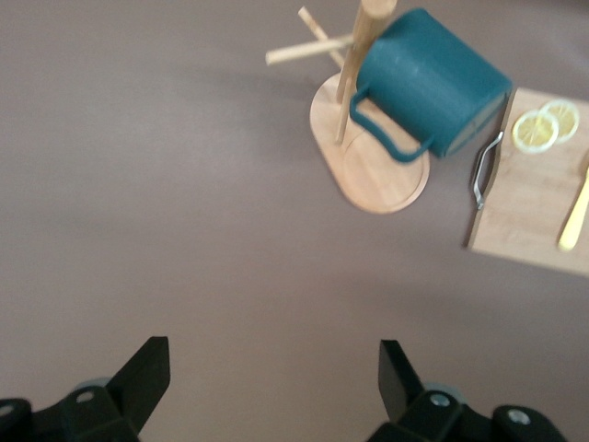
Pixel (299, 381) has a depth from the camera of 23.2in.
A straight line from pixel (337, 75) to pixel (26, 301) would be 24.7in long.
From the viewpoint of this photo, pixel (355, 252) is 22.1in away.
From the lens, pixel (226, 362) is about 23.3in away.
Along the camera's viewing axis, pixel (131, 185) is 22.2in out.
